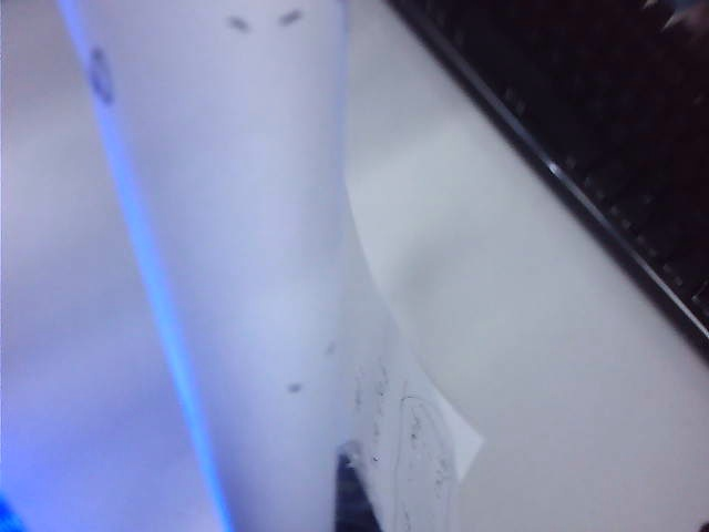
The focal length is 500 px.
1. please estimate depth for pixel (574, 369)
Roughly 30.7 cm.
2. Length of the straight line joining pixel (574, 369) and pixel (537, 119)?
Roughly 15.3 cm.
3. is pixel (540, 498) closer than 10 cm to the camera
No.
